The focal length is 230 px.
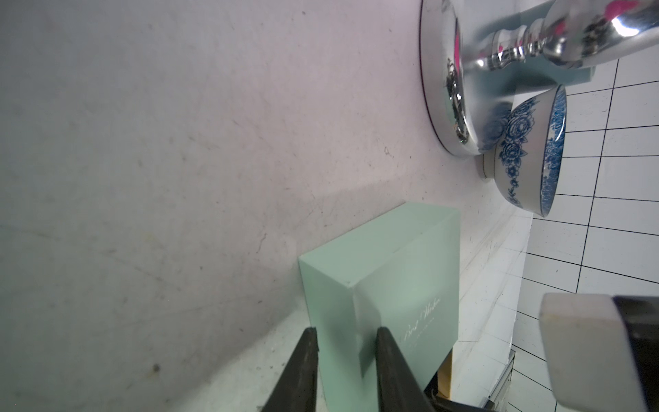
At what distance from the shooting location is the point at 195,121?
73mm

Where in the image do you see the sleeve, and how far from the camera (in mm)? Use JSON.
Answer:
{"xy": [392, 267], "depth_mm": 94}

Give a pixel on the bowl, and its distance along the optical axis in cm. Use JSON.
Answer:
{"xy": [528, 153], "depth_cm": 20.1}

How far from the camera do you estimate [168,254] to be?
0.238ft

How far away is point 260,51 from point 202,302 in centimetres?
8.7

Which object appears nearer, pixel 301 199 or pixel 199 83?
pixel 199 83

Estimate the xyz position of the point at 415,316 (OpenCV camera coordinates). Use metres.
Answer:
(0.039, 0.050, 0.111)

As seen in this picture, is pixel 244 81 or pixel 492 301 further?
pixel 492 301

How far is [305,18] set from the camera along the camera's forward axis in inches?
3.71

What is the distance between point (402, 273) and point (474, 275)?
9.81 inches

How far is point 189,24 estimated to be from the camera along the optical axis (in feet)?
0.226

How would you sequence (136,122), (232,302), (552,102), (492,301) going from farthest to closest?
(492,301) → (552,102) → (232,302) → (136,122)

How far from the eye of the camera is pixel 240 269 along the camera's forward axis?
88 millimetres

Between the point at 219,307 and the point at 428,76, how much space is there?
0.171m

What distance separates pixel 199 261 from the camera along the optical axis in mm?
79

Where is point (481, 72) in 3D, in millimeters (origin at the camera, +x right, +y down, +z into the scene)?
(118, -99, 184)

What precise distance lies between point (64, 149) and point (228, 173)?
0.038 meters

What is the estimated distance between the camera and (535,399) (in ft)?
1.823

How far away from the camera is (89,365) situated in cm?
6.3
